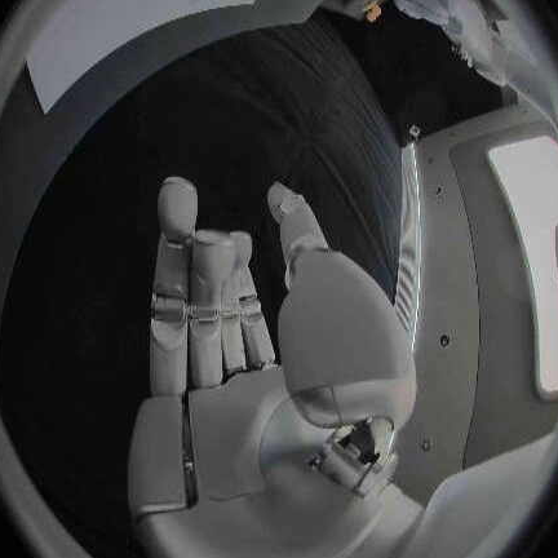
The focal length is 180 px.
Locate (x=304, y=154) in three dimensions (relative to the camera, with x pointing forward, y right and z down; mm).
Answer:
(872, 144, -559)

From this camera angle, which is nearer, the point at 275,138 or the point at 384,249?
the point at 275,138

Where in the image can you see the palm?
(249, 398)

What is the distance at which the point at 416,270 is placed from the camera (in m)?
1.502

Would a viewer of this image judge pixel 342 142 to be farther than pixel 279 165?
Yes

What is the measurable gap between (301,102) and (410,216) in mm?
1764

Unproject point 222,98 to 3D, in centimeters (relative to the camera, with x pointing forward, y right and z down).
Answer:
(57.4, -24.6, -63.0)

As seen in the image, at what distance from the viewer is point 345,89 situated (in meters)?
1.204

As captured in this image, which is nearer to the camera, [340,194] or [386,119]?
[340,194]

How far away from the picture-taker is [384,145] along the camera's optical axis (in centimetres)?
166.2

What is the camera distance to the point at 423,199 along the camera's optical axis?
1.670 m

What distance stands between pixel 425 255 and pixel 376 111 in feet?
5.207

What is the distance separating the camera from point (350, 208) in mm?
1119

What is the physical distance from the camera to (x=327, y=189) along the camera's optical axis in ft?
3.213

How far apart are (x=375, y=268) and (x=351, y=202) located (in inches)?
19.04

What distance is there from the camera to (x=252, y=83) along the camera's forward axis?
0.657 m

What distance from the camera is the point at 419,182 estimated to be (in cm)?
177.4

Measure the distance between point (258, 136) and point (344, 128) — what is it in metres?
0.872
